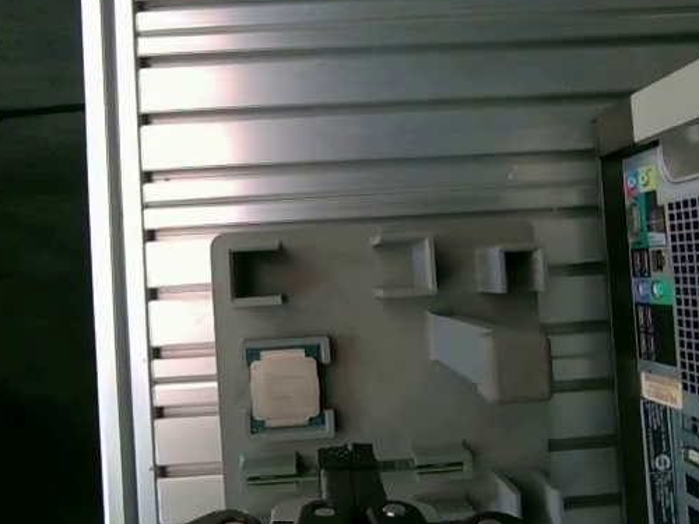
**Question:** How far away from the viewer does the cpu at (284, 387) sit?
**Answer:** 352 millimetres

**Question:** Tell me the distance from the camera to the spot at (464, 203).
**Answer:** 387 millimetres

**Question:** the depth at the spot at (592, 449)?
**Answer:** 390 millimetres

